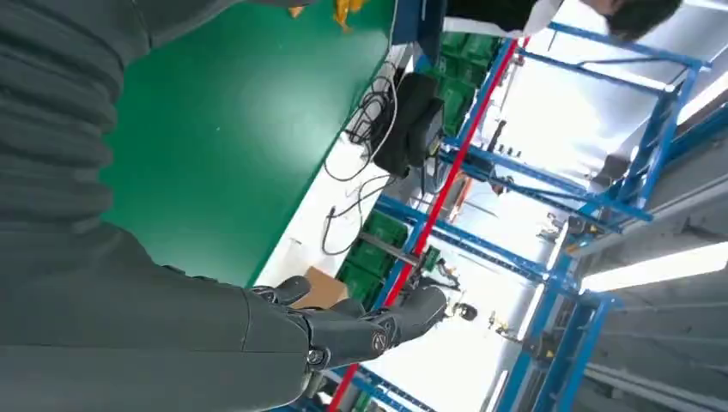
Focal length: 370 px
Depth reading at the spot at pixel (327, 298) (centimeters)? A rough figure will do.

approx. 99 centimetres

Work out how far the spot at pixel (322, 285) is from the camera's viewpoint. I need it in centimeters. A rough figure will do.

approx. 101 centimetres

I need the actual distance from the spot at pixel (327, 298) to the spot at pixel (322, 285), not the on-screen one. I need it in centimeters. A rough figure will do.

approx. 4 centimetres

